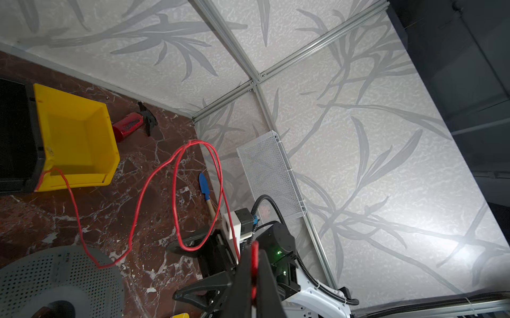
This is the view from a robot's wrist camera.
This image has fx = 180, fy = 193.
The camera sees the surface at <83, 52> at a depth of four hundred sixty-eight millimetres.
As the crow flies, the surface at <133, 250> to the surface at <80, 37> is five hundred eight millimetres.
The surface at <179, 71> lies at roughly six hundred fifty-five millimetres from the camera.
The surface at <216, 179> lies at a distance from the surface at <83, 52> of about six hundred forty-eight millimetres.
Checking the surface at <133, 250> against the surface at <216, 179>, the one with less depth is the surface at <133, 250>.
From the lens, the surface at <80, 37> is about four hundred thirty-six millimetres away.
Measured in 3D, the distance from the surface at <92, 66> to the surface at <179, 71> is two hundred forty-five millimetres.
